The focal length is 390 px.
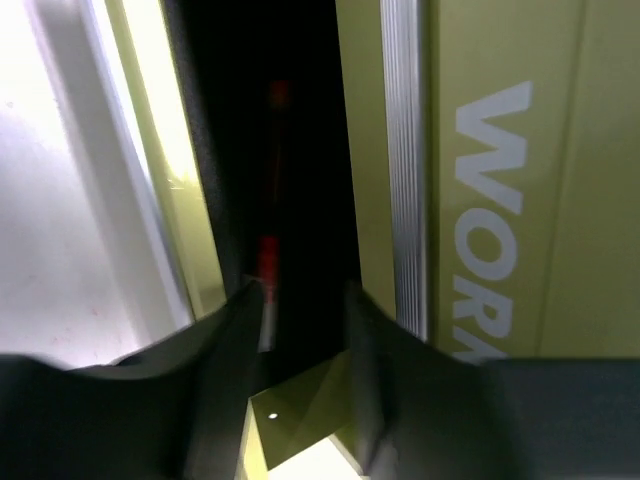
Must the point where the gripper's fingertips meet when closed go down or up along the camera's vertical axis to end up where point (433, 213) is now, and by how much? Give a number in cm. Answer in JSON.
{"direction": "up", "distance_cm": 2.5}

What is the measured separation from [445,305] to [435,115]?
5.1 centimetres

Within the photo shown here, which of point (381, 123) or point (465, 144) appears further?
point (381, 123)

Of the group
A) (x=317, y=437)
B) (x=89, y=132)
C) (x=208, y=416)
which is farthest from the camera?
(x=317, y=437)

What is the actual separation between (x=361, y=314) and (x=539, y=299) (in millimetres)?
43

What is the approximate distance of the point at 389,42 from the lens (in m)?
0.096

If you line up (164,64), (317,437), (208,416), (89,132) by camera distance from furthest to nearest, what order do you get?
1. (317,437)
2. (89,132)
3. (164,64)
4. (208,416)

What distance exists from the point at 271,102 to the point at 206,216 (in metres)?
0.081

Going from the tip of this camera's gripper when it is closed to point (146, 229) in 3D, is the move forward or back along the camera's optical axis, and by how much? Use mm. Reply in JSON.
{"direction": "forward", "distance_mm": 52}

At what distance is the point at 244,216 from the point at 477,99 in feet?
0.456

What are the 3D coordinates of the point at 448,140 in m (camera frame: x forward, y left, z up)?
(0.090, -0.029, 0.024)

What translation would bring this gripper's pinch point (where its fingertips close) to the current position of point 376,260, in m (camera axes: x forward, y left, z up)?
(0.004, -0.028, 0.011)

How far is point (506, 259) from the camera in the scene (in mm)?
87

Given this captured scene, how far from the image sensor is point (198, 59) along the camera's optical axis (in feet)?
0.561

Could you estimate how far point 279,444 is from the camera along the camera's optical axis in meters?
0.212

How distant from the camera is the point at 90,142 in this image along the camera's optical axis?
177 mm

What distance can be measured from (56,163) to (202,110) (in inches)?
2.71

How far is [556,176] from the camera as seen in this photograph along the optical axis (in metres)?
0.072

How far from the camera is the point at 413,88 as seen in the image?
0.308 feet

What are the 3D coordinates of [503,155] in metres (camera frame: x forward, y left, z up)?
(0.079, -0.037, 0.018)

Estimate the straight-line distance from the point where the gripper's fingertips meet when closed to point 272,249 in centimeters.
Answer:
6.7

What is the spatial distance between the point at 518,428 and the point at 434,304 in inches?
3.43

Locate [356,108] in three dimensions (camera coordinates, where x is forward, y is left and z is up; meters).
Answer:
(0.134, -0.012, 0.047)

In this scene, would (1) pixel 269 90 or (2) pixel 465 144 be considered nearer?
(2) pixel 465 144

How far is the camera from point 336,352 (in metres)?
0.270

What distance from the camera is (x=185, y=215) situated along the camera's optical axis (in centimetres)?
13.0

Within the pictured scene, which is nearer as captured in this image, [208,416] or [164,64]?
[208,416]
